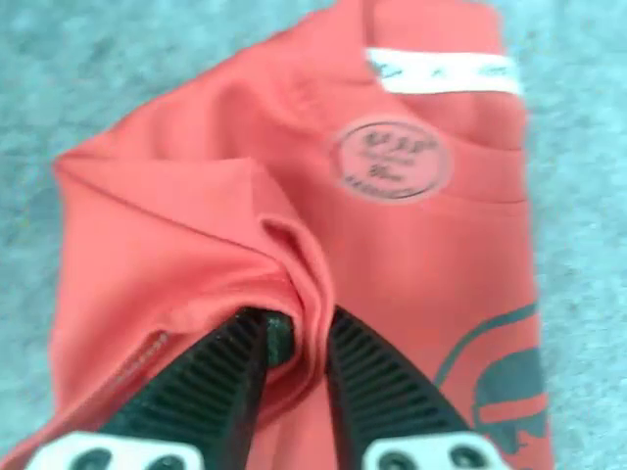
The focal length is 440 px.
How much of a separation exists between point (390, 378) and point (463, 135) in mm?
74

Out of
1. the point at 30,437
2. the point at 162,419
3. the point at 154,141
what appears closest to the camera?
the point at 162,419

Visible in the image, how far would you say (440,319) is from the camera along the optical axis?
5.85 inches

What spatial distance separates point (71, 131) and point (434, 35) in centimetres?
10.9

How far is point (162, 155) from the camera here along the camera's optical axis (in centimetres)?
12.0

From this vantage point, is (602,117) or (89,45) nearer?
(89,45)

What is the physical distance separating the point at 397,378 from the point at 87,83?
0.381 ft

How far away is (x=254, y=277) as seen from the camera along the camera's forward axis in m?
0.127

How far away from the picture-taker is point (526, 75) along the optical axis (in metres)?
0.144

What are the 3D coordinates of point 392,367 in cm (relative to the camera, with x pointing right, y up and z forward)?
(1.6, -3.0, 10.0)

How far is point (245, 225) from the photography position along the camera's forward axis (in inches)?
4.83

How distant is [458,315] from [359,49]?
91mm

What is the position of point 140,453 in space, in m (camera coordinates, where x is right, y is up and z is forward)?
(-0.029, -0.034, 0.069)

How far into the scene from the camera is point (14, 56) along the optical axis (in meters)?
0.122

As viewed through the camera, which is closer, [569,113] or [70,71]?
[70,71]

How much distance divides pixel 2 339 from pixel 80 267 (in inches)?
2.01

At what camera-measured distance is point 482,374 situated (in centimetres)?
15.7

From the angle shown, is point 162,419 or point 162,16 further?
point 162,16

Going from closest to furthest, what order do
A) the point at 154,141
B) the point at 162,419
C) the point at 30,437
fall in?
the point at 162,419 → the point at 154,141 → the point at 30,437

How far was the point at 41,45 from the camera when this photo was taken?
123 millimetres

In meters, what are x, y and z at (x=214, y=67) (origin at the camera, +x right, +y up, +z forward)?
(-0.030, 0.046, 0.120)

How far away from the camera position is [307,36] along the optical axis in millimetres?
117

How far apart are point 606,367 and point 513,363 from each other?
0.179 feet
